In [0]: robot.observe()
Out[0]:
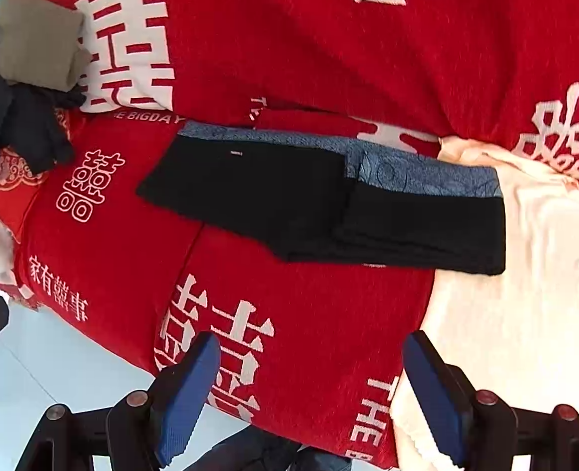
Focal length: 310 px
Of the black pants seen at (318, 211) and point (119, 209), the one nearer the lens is the black pants seen at (318, 211).
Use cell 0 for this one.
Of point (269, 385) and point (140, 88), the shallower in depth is point (269, 385).
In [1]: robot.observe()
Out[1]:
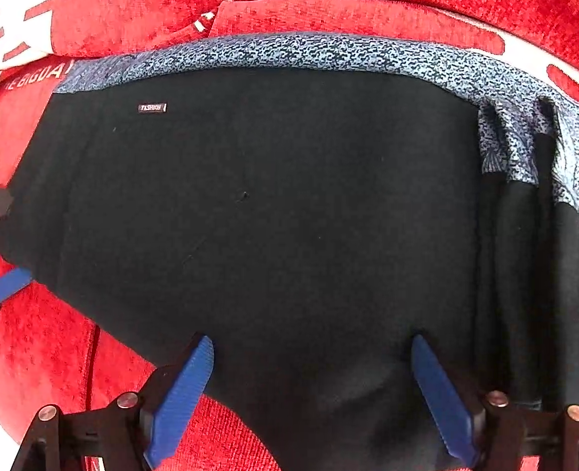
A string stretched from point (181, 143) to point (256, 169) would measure 0.052m.
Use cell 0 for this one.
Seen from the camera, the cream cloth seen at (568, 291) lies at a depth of 0.316m.
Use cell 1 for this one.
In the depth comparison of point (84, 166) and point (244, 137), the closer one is point (244, 137).
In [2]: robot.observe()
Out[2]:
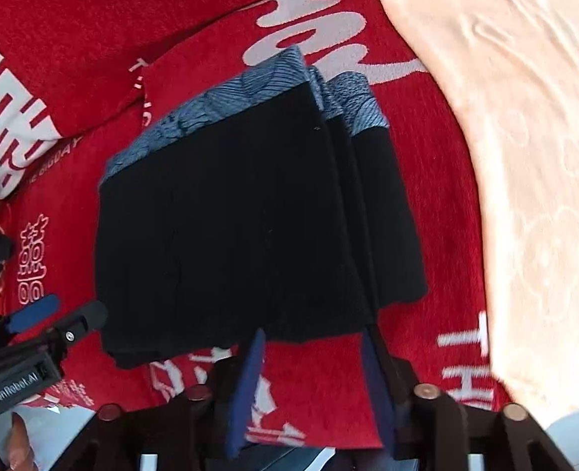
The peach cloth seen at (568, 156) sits 0.161m from the camera.
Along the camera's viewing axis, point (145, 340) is 0.233m out.
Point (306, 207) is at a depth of 0.177m.
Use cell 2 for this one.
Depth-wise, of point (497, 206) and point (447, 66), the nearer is point (497, 206).
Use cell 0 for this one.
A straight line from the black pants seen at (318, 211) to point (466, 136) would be 0.279m long.
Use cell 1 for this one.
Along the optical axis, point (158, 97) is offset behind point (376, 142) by 0.043m.
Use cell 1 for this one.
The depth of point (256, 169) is 0.149m.
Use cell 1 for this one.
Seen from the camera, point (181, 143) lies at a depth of 0.164m.
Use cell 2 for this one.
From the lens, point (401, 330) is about 0.204m away.
